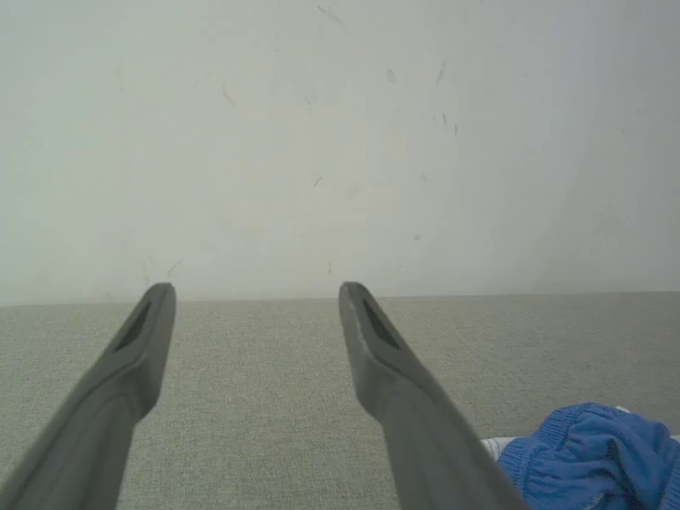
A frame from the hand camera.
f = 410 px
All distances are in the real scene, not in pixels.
Q: how far away is the spot at pixel x=382, y=83 from the spot at pixel x=541, y=129
A: Best guess: 9.4 inches.
Q: the spot at pixel x=502, y=287 vs the spot at pixel x=382, y=83, which is further away
A: The spot at pixel x=502, y=287 lies farther out.
Q: Let me check the distance from the spot at pixel x=60, y=269 to the spot at pixel x=502, y=287.
A: Around 26.2 inches.
Q: How far away does the spot at pixel x=541, y=129 sit from the point where this was shot?
A: I'd say 23.6 inches.
Q: How much distance separates the camera from the spot at pixel x=513, y=107?
A: Maybe 22.7 inches.
